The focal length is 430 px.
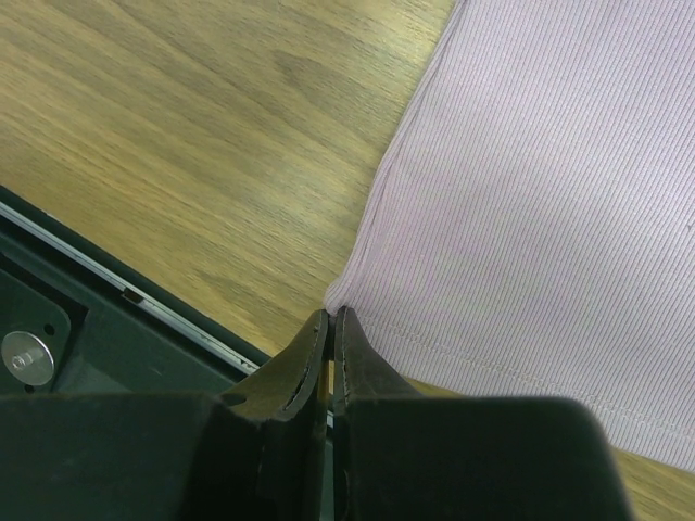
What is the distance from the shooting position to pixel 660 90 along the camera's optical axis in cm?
13.6

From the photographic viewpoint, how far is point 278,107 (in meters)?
0.16

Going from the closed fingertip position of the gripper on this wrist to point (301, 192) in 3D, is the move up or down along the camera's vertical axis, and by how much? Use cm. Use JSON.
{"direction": "up", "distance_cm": 4.7}

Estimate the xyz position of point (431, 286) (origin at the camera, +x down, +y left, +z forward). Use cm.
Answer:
(0.9, -3.2, 16.6)

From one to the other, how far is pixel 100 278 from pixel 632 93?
0.23 m

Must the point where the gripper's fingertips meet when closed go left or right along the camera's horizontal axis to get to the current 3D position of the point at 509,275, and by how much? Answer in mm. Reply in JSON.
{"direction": "right", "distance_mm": 65}

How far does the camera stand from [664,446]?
0.17m

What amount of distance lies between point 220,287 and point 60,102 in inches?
4.02

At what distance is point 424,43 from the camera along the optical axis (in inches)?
5.71

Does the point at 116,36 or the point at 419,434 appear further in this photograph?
the point at 116,36

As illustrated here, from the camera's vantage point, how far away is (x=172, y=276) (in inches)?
7.52

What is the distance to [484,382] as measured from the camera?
0.17 metres

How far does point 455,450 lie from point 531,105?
142 millimetres

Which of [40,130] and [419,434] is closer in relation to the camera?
[419,434]

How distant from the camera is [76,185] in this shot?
188mm

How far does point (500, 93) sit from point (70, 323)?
212 mm

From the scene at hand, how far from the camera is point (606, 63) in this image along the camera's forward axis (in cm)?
13.6

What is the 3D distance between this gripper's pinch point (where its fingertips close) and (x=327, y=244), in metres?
0.04

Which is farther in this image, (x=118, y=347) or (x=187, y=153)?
(x=118, y=347)

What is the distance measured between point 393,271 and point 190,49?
0.12m

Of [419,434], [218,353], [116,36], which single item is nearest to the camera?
[419,434]

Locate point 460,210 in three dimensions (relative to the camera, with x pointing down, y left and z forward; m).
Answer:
(-0.020, -0.041, 0.157)

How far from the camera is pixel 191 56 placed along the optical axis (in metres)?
0.16

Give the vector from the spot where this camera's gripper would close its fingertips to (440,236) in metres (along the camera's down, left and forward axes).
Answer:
(-0.029, -0.039, 0.012)

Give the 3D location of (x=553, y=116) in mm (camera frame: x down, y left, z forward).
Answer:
(-50, -69, 143)

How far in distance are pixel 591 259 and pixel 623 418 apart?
0.07 m

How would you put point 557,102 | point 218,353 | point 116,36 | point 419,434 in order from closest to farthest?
point 419,434, point 557,102, point 116,36, point 218,353
